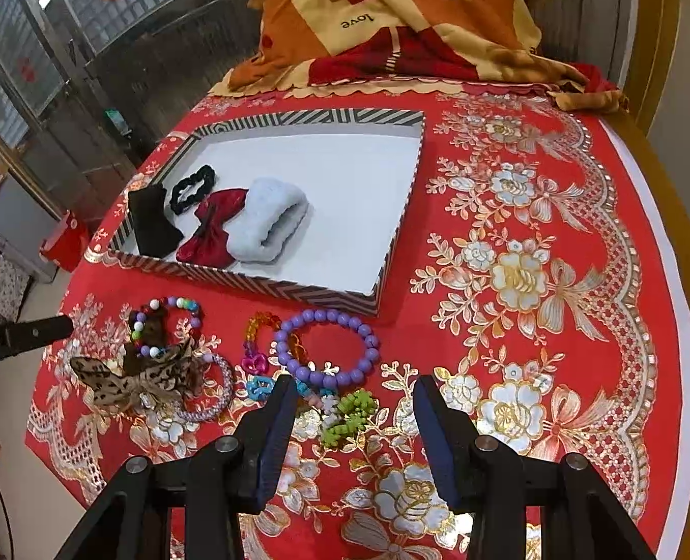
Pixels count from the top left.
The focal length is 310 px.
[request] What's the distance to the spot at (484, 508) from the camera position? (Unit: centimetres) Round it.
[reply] 5 cm.
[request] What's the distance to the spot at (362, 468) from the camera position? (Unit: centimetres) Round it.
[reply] 18 cm.
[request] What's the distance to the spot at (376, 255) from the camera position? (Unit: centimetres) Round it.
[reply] 25 cm.
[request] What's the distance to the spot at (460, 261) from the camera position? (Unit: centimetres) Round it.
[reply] 24 cm.
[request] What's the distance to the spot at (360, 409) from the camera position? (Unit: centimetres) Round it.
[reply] 19 cm.
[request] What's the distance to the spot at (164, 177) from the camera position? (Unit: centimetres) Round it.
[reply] 36 cm.
